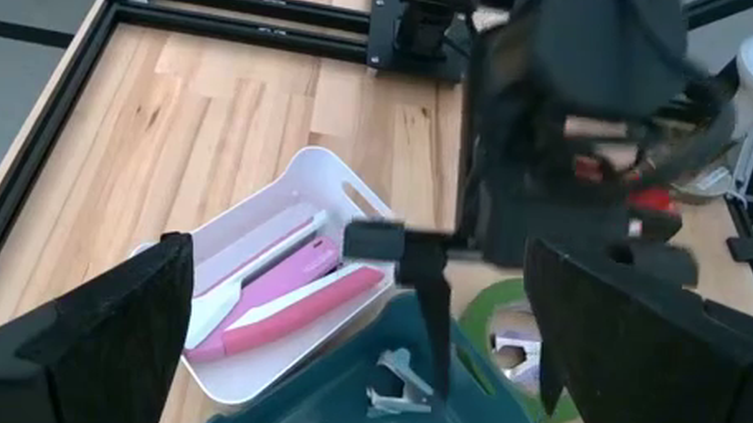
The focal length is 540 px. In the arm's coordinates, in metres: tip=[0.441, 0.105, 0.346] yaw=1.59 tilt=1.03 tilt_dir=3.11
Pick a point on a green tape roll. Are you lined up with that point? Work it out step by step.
Green tape roll: at (504, 293)
Going straight down, the gripper lands: below the picture
Offset right in the picture: about 0.187 m
Offset up in the picture: about 0.159 m
Picture right, in the arm's axes = (cos(yaw), sin(yaw)) = (cos(1.59), sin(1.59)) = (-0.019, 1.000)
Picture up, in the arm's axes = (-sin(yaw), cos(yaw)) = (-1.000, -0.019)
Move = offset right * picture right + offset up * picture up = 0.187 * (-0.019, 1.000) + 0.159 * (-1.000, -0.019) = (-0.163, 0.184) m
Target = tip + move = (0.441, 0.105) + (-0.163, 0.184) = (0.278, 0.289) m
Distance to move = sqrt((-0.163)^2 + 0.184^2) = 0.246 m
Lined up (within 0.02 m)? 0.246 >= 0.02, so no
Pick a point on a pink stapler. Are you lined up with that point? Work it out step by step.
Pink stapler: at (291, 294)
Going straight down, the gripper lands: below the picture
Offset right in the picture: about -0.003 m
Offset up in the picture: about 0.141 m
Picture right, in the arm's axes = (cos(yaw), sin(yaw)) = (cos(1.59), sin(1.59)) = (-0.019, 1.000)
Picture up, in the arm's axes = (-sin(yaw), cos(yaw)) = (-1.000, -0.019)
Move = offset right * picture right + offset up * picture up = -0.003 * (-0.019, 1.000) + 0.141 * (-1.000, -0.019) = (-0.141, -0.006) m
Target = tip + move = (0.441, 0.105) + (-0.141, -0.006) = (0.300, 0.099) m
Distance to move = sqrt((-0.141)^2 + (-0.006)^2) = 0.141 m
Lined up (within 0.02 m)? 0.141 >= 0.02, so no
